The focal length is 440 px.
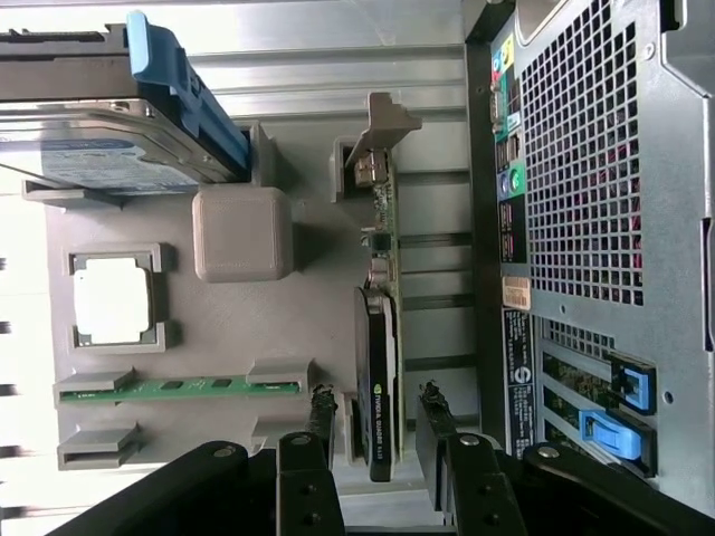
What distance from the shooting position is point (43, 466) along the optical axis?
0.28 meters

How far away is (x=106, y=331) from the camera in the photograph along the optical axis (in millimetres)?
256

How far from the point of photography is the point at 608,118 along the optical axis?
0.511 feet

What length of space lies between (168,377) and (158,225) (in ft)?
0.31

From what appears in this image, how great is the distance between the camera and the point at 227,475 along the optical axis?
3.57 inches

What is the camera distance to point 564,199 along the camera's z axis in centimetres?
18.8

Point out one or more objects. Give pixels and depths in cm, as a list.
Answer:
- computer case (580,168): 17.5 cm
- gpu (379,370): 20.1 cm

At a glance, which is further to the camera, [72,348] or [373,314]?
[72,348]

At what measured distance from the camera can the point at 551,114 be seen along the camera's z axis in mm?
196

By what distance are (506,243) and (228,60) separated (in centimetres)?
20.5

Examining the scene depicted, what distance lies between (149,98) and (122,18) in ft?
0.67

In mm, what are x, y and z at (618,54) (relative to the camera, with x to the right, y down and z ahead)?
(89, -74, 147)

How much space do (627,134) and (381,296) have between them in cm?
11.5

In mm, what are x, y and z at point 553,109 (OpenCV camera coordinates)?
(87, -72, 193)

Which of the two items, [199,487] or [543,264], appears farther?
[543,264]

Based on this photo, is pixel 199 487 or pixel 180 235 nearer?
pixel 199 487

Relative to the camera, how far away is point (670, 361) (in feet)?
0.43

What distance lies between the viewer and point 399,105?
0.15 m
